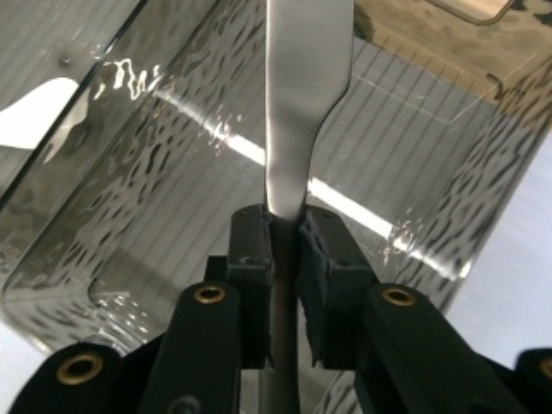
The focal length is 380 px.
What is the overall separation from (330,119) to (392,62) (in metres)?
0.057

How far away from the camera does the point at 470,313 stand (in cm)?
22.0

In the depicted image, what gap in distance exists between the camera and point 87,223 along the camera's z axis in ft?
0.585

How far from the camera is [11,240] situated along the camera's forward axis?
0.165m

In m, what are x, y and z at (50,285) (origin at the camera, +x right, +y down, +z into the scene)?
(-0.111, 0.039, 0.175)

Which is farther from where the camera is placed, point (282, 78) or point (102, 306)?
point (102, 306)

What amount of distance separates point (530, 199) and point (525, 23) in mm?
97

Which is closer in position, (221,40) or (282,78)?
(282,78)

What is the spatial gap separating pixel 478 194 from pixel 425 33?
0.379ft

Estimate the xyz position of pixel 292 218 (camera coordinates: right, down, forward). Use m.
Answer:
(0.004, 0.003, 0.095)

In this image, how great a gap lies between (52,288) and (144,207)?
7.0 centimetres

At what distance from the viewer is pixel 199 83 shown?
21.6cm

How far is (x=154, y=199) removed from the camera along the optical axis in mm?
228

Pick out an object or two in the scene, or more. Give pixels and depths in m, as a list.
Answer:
- knife [306, 88]: 0.088 m

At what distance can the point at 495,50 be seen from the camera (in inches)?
8.96

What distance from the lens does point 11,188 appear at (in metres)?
0.152

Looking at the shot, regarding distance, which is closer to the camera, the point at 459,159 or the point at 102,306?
the point at 102,306

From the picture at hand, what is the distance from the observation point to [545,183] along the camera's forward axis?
0.764 feet
